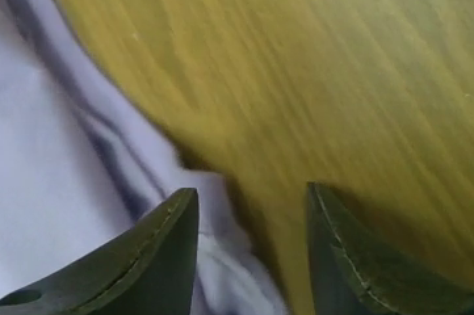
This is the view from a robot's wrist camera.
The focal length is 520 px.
Q: How far forward of the tool tip is the cloth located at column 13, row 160, along the tool axis? No need to be exact.
A: Approx. 4 centimetres
Q: The cloth sits on which side of the fingers, left or right?
A: Left
